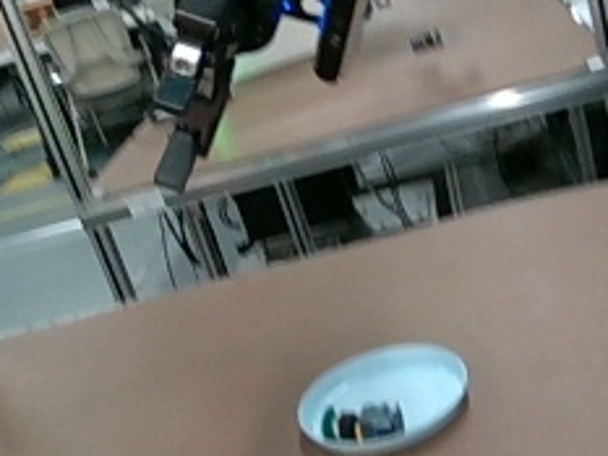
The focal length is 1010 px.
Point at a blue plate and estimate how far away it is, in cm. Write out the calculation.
Location: (410, 376)
Opposite edges: (301, 424), (464, 377)
Size in the image = √((464 - 301)² + (424 - 377)²) = 170 px
True size ≈ 17.8 cm
Depth = focal length · true size / size in the image = 1010 · 17.8 / 170 = 105.8 cm
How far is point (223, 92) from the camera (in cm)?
71.2
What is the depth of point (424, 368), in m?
1.102
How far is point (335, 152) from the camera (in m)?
2.081
